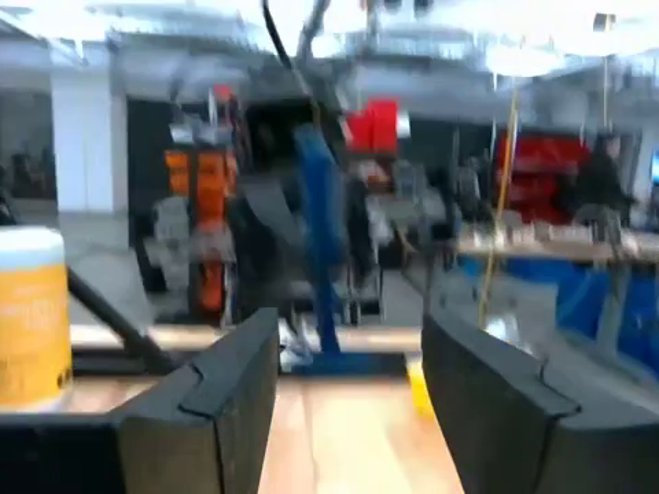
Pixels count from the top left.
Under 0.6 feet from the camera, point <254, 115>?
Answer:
no
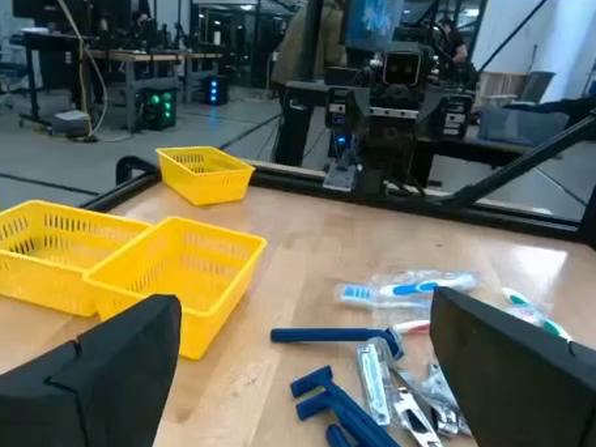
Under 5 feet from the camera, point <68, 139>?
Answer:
no
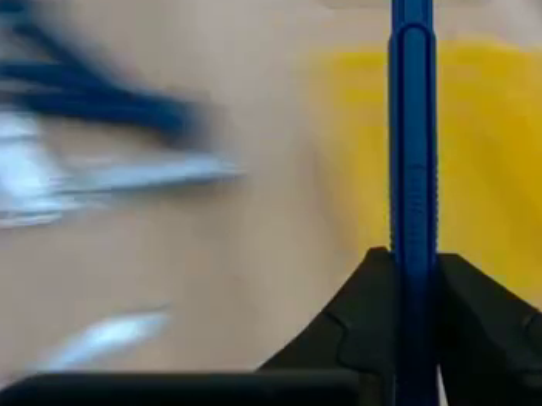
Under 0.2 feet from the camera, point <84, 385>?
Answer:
yes
